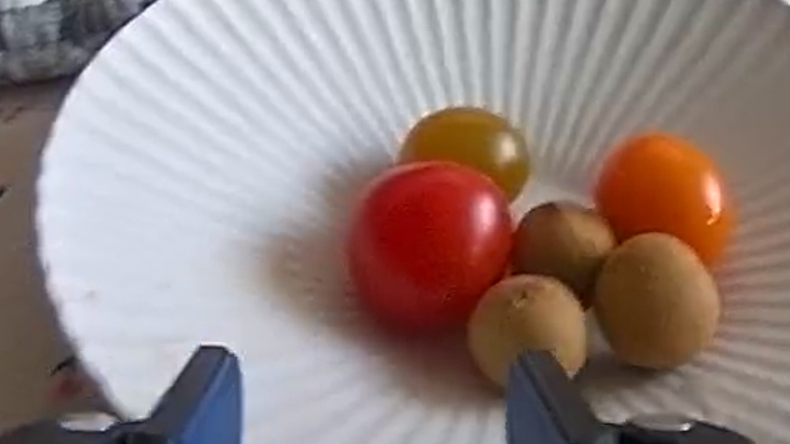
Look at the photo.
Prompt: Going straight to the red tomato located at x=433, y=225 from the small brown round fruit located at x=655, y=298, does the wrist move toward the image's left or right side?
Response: left

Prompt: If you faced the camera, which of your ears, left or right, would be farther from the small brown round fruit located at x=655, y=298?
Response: right

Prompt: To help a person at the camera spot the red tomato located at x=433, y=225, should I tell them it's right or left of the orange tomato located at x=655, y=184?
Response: left

